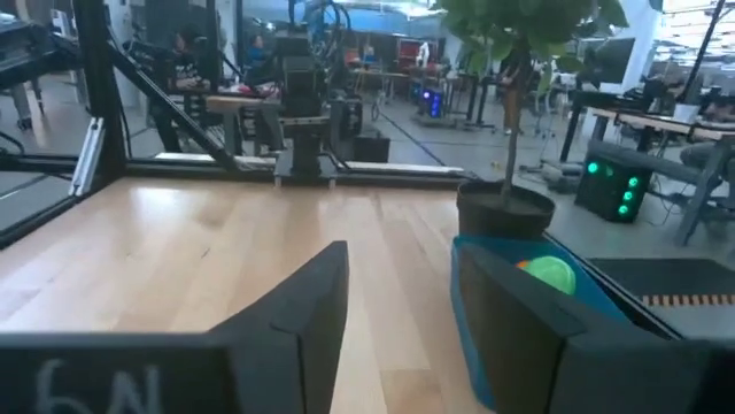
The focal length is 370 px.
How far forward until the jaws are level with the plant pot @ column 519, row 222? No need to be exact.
around 29 centimetres
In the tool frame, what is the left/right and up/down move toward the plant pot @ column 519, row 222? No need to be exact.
right 16 centimetres, then down 11 centimetres
